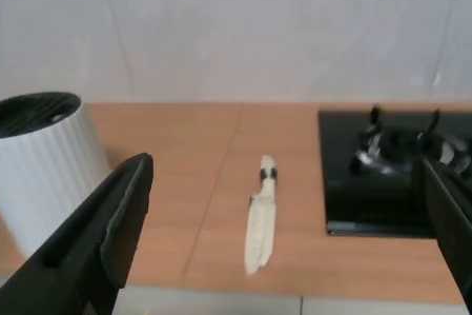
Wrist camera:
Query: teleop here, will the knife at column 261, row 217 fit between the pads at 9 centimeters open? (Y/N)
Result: Y
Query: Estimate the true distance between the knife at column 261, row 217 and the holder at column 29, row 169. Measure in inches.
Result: 12.0 inches or so.
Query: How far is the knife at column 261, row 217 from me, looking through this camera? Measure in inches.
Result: 20.4 inches from the camera.
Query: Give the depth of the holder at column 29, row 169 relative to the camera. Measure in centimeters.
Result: 39.6 centimeters, roughly.
